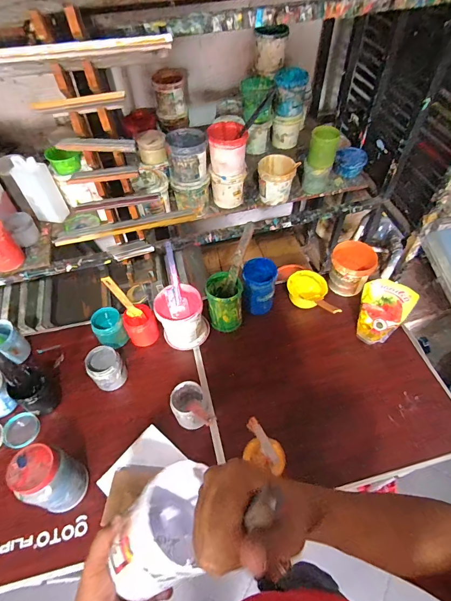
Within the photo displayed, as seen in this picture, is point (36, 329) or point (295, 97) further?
point (295, 97)

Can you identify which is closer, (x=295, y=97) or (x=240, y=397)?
(x=240, y=397)

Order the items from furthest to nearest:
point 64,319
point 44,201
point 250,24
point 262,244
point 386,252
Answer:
point 262,244 → point 386,252 → point 64,319 → point 44,201 → point 250,24

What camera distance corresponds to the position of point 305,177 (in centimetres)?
119.1

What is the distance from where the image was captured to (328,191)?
1240 millimetres

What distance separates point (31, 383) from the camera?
82.2 centimetres

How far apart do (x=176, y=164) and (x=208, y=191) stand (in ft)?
0.559

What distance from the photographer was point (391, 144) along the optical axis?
114.6cm

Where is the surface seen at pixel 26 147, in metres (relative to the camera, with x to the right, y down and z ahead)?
(-0.816, -0.626, 1.402)

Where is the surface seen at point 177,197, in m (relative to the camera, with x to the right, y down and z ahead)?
(-0.156, -0.333, 1.105)

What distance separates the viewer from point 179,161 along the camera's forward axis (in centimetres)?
99.6

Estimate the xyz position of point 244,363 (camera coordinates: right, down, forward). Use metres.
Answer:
(0.052, 0.175, 0.951)

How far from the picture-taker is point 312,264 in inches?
74.48

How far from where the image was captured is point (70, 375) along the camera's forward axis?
3.063 ft

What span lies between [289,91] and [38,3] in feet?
2.972

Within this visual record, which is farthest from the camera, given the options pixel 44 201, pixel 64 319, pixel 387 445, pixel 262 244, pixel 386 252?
pixel 262 244

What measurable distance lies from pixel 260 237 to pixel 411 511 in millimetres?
1697

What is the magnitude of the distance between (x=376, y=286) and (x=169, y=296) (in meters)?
0.533

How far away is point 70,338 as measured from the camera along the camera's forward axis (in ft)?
3.248

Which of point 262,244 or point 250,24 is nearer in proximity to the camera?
point 250,24

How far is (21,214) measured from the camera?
1.067m

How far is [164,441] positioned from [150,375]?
218 mm

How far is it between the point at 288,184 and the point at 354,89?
1.576 ft
